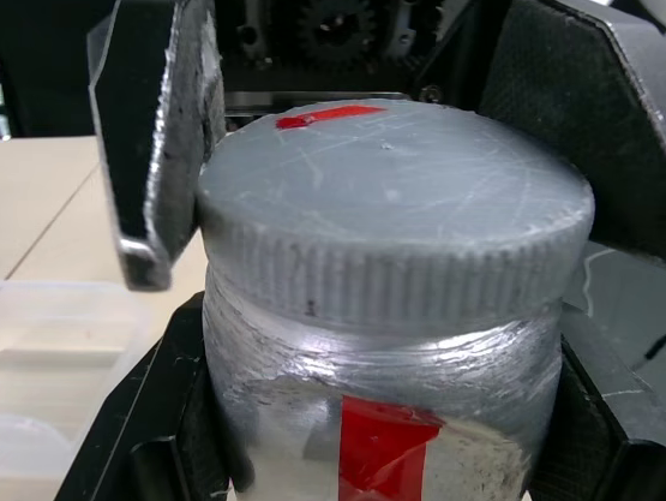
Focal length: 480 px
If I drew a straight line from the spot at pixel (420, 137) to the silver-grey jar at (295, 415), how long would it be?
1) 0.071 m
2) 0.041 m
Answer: 2) 0.041 m
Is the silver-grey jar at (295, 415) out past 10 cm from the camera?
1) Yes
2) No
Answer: 2) No
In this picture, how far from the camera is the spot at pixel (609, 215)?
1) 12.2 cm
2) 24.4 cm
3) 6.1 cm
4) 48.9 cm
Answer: 3) 6.1 cm
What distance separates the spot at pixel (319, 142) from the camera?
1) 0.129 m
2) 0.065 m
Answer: 2) 0.065 m
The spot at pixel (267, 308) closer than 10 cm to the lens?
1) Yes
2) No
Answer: 1) Yes
